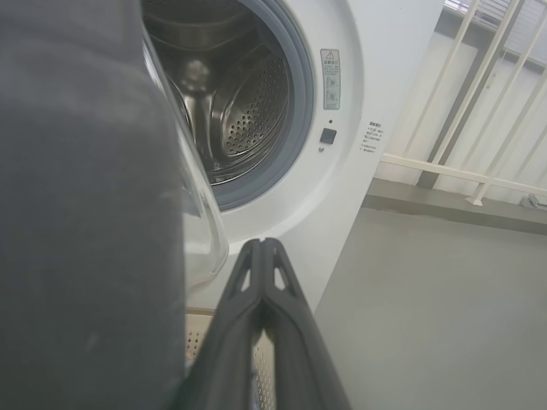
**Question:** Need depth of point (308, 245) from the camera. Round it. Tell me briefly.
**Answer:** The depth at point (308, 245) is 58cm.

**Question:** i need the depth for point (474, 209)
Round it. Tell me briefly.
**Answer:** The estimated depth of point (474, 209) from the camera is 160cm.

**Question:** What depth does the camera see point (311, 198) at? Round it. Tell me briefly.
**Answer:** The distance from the camera to point (311, 198) is 54cm.

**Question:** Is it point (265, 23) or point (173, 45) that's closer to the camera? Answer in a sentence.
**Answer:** Between point (265, 23) and point (173, 45), the one more in the foreground is point (265, 23).

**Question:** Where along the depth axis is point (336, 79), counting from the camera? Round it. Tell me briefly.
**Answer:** Point (336, 79) lies at roughly 46cm from the camera.

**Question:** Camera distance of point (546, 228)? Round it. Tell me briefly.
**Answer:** The distance from the camera to point (546, 228) is 169cm.

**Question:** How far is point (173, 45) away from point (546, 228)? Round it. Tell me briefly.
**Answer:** Measured in 3D, the distance from point (173, 45) to point (546, 228) is 201cm.

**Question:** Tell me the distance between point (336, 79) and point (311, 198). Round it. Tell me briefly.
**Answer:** Taking depth into account, point (336, 79) and point (311, 198) are 19cm apart.

